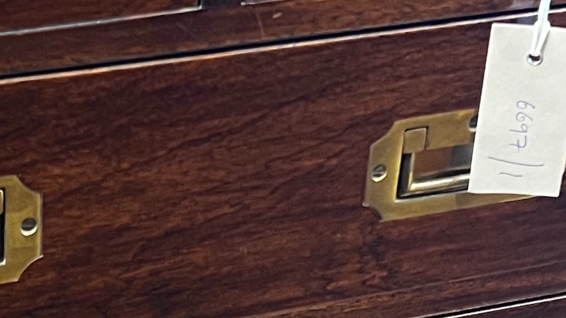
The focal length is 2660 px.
**Checking: how far is the paper price tag seen at x=526, y=112 from my camera right now? A rough figure will do.**
4 feet

